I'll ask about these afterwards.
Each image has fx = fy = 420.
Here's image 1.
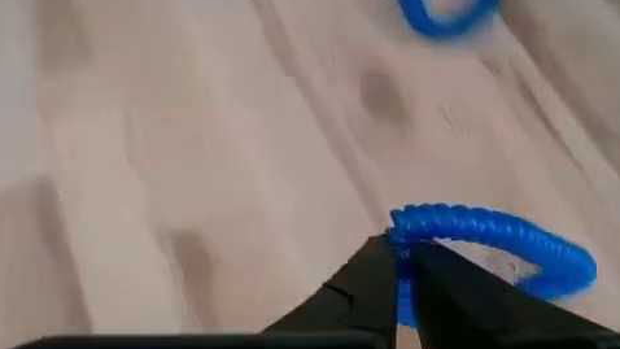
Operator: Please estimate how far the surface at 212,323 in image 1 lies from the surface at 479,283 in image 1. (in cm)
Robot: It comes to 16.6 cm.
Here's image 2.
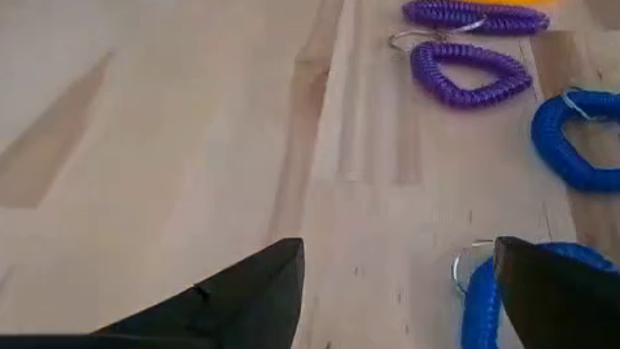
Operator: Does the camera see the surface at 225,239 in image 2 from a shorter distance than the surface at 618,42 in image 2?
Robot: yes
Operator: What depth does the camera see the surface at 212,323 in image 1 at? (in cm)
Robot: Maybe 20.7 cm.
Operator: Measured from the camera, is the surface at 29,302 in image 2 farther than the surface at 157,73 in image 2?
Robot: no
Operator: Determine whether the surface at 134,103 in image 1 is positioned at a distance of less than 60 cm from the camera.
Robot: yes
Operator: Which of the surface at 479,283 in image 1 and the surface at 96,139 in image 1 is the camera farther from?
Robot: The surface at 96,139 in image 1 sits farther back.
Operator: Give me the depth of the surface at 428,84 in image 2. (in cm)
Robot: It's 19.3 cm away.
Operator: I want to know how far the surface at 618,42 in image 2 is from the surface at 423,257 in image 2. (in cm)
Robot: My estimate is 15.3 cm.
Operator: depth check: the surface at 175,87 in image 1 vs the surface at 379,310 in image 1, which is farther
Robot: The surface at 175,87 in image 1 is the farther one.
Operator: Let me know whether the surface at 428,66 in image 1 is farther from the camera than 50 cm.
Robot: no
